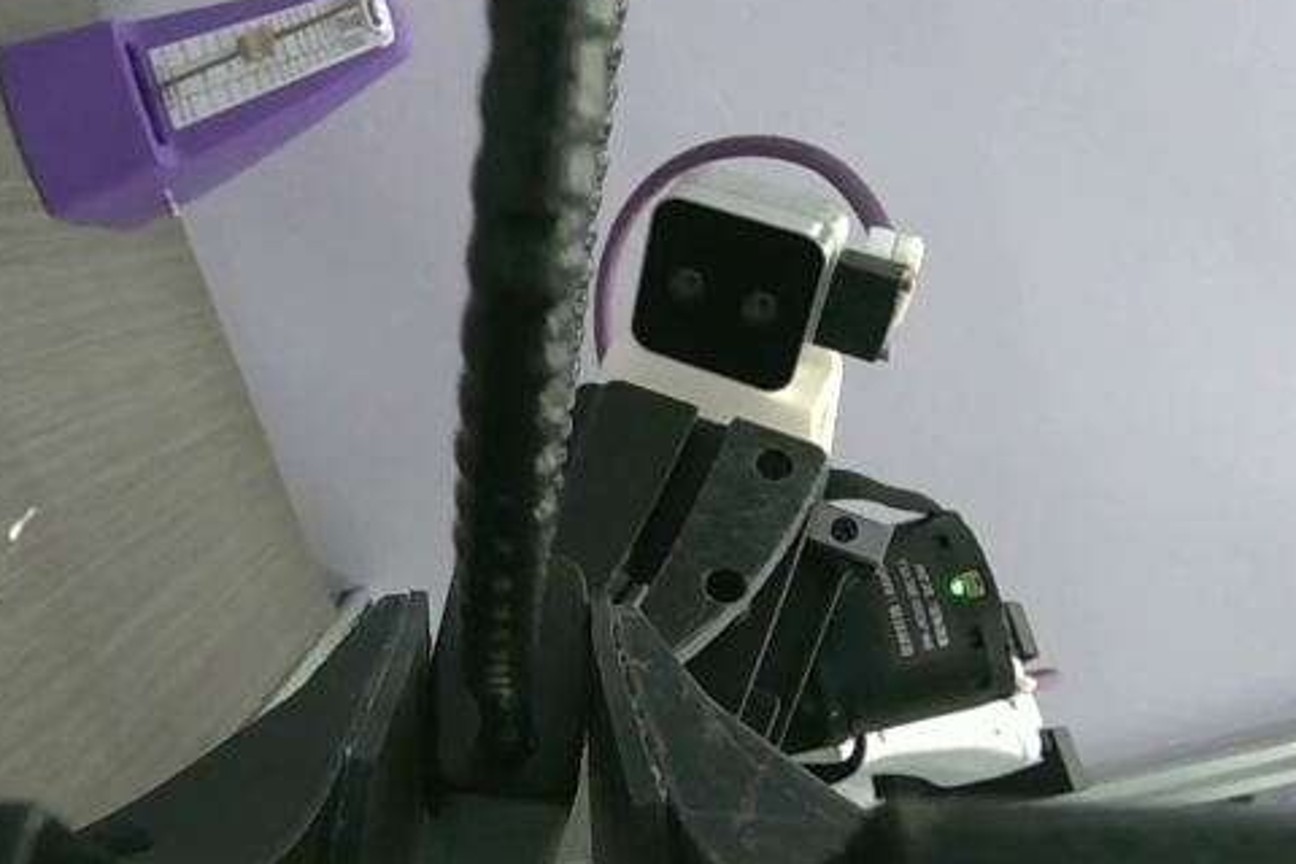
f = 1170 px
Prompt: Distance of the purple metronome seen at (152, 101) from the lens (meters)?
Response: 0.607 m

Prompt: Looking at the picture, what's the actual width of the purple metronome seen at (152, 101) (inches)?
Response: 3.4 in

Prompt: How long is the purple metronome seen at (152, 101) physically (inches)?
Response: 8.1 in

